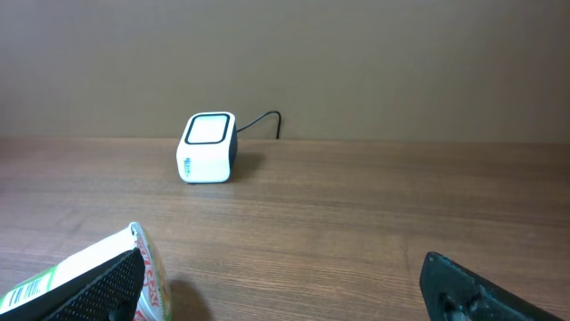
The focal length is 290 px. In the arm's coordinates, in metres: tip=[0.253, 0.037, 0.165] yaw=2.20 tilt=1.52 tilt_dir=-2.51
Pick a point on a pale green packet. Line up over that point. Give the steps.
Pale green packet: pixel (153, 307)
Spot straight below the gripper: below the picture
Error right in the picture ≈ -0.109 m
Error up in the picture ≈ 0.079 m
Picture right, in the arm's axes = (cos(yaw), sin(yaw)) = (cos(2.20), sin(2.20)) = (-0.589, 0.808)
Picture up, in the arm's axes = (-sin(yaw), cos(yaw)) = (-0.808, -0.589)
Move = error right × picture right + error up × picture up = -0.109 × (-0.589, 0.808) + 0.079 × (-0.808, -0.589) = (0.000, -0.135) m
Target = tip + move = (0.253, 0.037) + (0.000, -0.135) = (0.253, -0.098) m
Length of the move = √(0.000² + (-0.135)²) = 0.135 m
Lined up before moving (within 0.02 m)? 0.135 ≥ 0.02, so no
